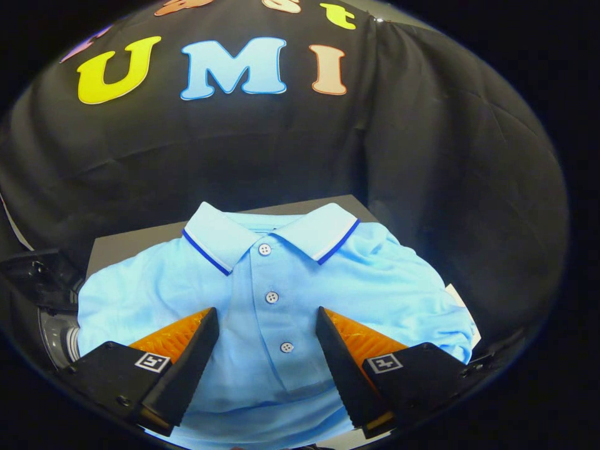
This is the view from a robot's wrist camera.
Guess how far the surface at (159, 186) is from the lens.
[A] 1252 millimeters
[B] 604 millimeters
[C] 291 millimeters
B
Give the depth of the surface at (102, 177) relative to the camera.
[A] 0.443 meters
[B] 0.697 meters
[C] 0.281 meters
A
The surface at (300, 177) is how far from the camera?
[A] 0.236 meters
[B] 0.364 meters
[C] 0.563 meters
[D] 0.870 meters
D
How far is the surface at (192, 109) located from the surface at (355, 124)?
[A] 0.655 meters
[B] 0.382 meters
A
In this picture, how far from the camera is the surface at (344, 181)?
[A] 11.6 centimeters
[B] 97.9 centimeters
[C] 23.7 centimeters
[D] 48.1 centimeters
B
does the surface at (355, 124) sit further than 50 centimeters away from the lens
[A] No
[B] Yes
B
